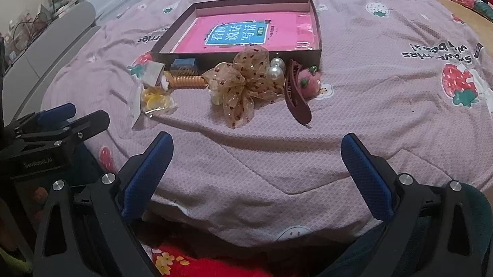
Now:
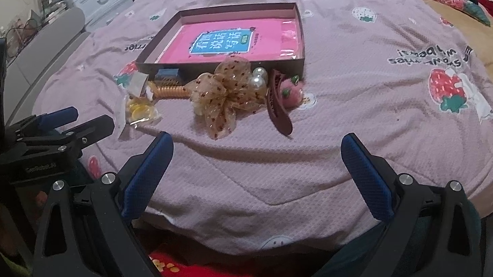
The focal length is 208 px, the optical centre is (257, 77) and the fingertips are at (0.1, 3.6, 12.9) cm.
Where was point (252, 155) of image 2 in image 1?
[271, 144]
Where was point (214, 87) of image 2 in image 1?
[233, 76]
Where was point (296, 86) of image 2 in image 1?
[314, 77]
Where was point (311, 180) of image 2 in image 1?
[330, 168]
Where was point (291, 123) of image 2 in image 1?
[310, 112]
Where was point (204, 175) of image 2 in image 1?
[221, 164]
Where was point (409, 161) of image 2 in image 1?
[424, 152]
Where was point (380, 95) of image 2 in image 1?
[395, 87]
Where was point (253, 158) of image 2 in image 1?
[272, 146]
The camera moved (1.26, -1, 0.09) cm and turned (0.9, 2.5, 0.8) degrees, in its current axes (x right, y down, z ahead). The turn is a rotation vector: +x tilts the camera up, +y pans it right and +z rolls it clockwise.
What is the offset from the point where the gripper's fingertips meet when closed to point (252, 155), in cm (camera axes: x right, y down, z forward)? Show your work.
In image 1: (271, 144)
Lens distortion: small
With the camera's turn undone = (271, 144) rotated by (-0.9, -2.5, -0.8) degrees = (263, 147)
Disparity in x = 263 - 252 = 11 px
Pixels from centre = 263 - 257 = 6 px
Depth = (focal length * move right - pixels from centre * move ahead) / disparity = (208 * 1.26 - 6 * 0.09) / 11 = (262.08 - 0.54) / 11 = 261.54 / 11 = 23.8 cm
Right of the camera ~ -0.5 cm
Down from the camera ~ 9.4 cm
Offset = (right, down, depth) - fingertips = (-0.5, 9.4, 23.8) - (0.1, 3.6, 12.9) = (-0.6, 5.8, 10.9) cm
Would closing now pinch that exact spot? no
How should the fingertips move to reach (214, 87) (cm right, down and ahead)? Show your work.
In image 1: (233, 76)
Lens distortion: small
With the camera's turn undone = (233, 76) rotated by (-0.9, -2.5, -0.8) degrees = (224, 80)
Disparity in x = 224 - 214 = 10 px
Pixels from centre = 224 - 257 = -33 px
Depth = (focal length * move right - pixels from centre * move ahead) / disparity = (208 * 1.26 - (-33) * 0.09) / 10 = (262.08 - (-2.97)) / 10 = 265.05 / 10 = 26.5 cm
Right of the camera = (x - centre x) * depth / focal length = (214 - 257) * 26.5 / 208 = -5.5 cm
Down from the camera = (y - centre y) * depth / focal length = (87 - 77) * 26.5 / 208 = 1.3 cm
Offset = (right, down, depth) - fingertips = (-5.5, 1.3, 26.5) - (0.1, 3.6, 12.9) = (-5.6, -2.3, 13.6) cm
Would closing now pinch that exact spot? no
